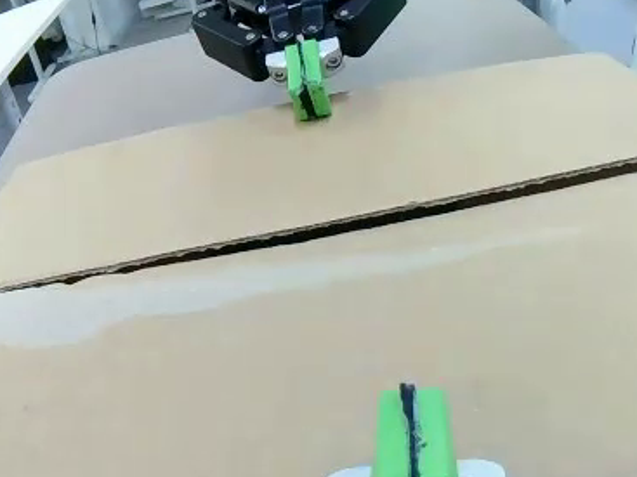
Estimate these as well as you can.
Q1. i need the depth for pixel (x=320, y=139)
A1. 11.5in

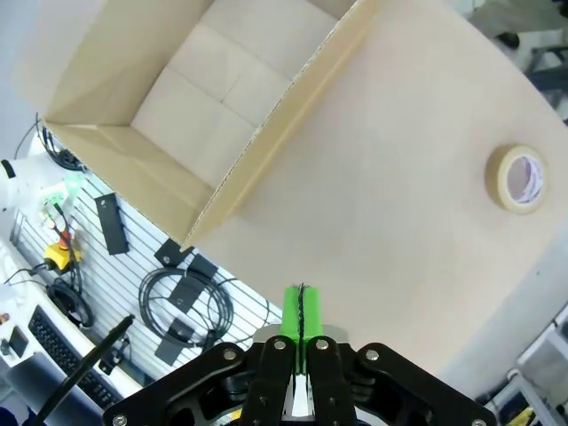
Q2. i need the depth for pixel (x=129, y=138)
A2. 18.3in

